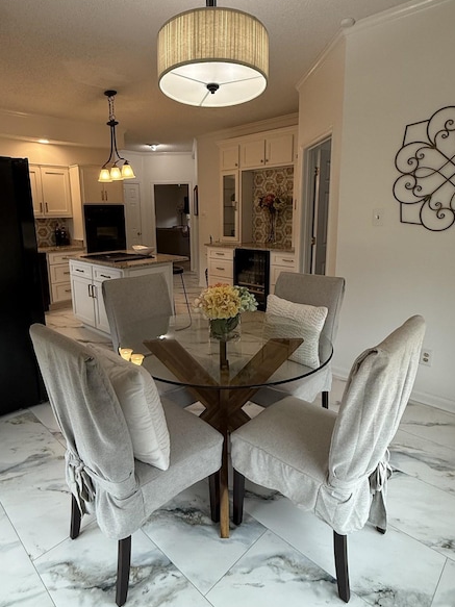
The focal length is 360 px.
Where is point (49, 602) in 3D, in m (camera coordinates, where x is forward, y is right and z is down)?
(1.36, -0.65, 1.07)

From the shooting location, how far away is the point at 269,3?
7.18 feet

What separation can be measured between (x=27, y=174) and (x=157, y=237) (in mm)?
6455

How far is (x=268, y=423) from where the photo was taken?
1589mm

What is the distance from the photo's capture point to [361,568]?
4.97 ft

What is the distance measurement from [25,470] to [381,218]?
2.82 m

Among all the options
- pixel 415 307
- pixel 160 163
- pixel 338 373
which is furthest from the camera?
pixel 160 163

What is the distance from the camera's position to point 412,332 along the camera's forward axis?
50.8 inches

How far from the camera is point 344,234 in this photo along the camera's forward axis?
288cm

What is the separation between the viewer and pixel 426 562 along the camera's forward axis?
1551mm

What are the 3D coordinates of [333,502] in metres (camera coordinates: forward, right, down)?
(1.32, 0.36, 0.68)

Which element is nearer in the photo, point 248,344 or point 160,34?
point 160,34

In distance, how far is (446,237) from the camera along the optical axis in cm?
243

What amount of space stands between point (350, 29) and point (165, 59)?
6.41 ft

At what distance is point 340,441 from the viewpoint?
1.23 meters

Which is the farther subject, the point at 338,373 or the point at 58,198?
the point at 58,198

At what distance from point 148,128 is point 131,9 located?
3.45 meters

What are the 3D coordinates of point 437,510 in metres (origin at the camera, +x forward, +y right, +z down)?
(1.80, 0.97, 0.95)

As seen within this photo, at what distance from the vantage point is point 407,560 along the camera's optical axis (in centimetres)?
156

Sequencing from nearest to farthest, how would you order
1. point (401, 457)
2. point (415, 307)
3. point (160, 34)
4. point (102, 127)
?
point (160, 34)
point (401, 457)
point (415, 307)
point (102, 127)

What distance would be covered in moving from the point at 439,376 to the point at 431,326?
1.17 ft

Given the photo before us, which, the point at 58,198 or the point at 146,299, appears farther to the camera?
the point at 58,198

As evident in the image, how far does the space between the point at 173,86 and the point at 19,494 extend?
2.14 m
